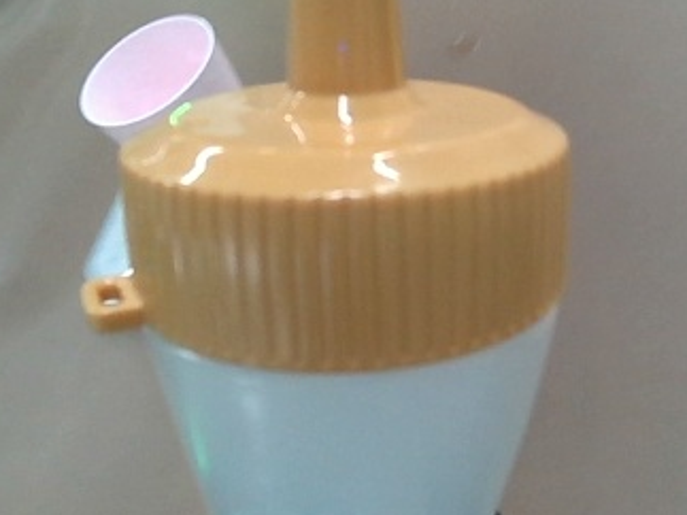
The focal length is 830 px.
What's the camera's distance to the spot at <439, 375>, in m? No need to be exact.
0.08 m
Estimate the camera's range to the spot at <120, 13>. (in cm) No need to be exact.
72 cm
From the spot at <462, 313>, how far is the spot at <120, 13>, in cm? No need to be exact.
71 cm
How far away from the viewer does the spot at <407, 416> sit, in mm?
84 mm
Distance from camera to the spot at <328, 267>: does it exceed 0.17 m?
no
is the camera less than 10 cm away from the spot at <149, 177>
yes
